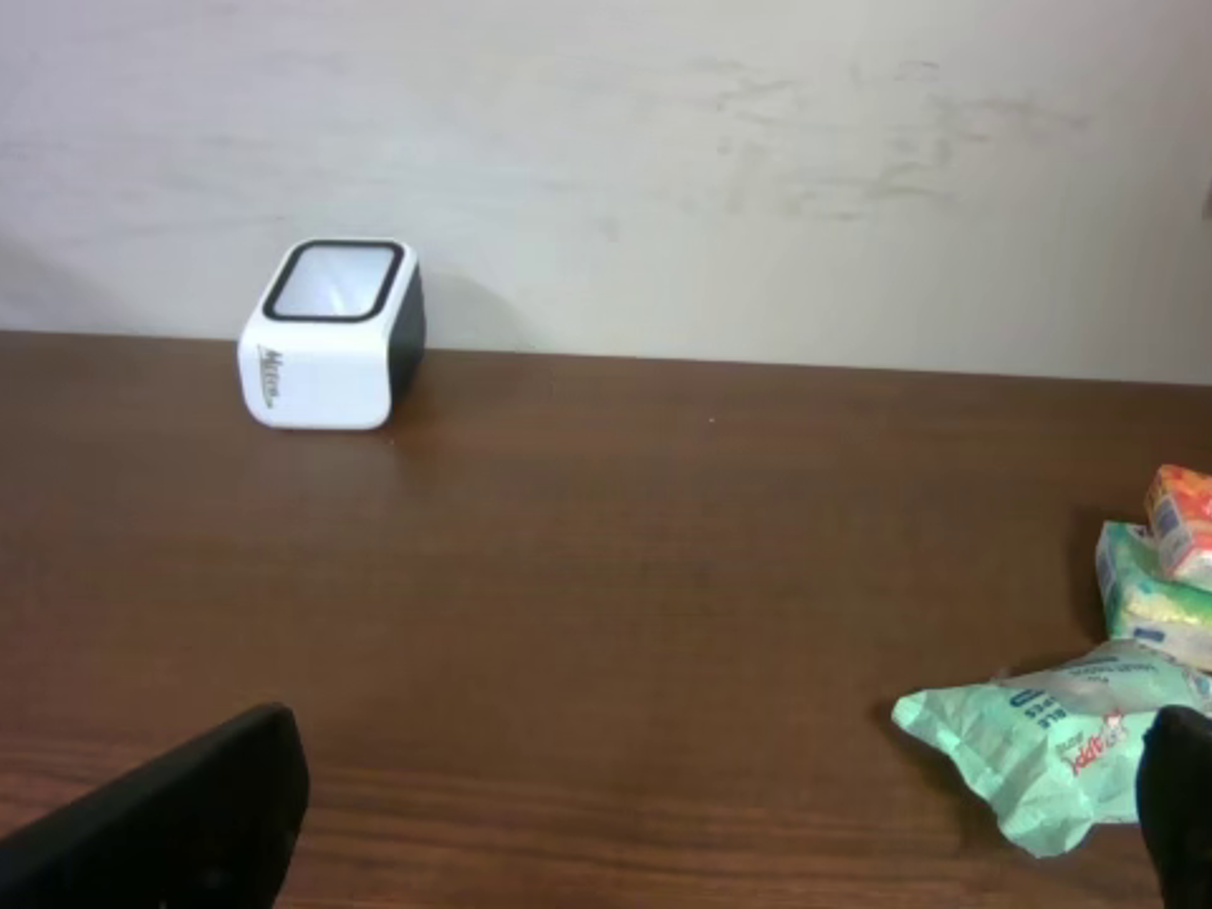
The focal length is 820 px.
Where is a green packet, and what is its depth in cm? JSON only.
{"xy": [1039, 733], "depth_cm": 26.6}
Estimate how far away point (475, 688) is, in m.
0.330
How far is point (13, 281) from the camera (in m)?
0.611
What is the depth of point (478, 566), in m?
0.397
